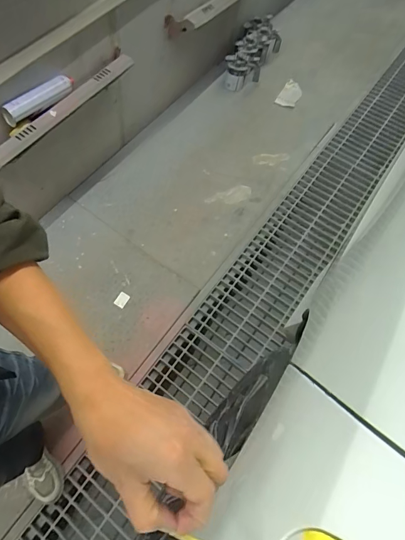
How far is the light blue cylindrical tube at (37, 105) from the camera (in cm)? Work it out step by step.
Opposite edges: (3, 119), (73, 81)
True size ≈ 25.6 cm
Apparent size = √((73 - 3)² + (119 - 81)²) = 80 px
Focal length ≈ 350 px
Depth = focal length · true size / apparent size = 350 · 25.6 / 80 = 112.0 cm
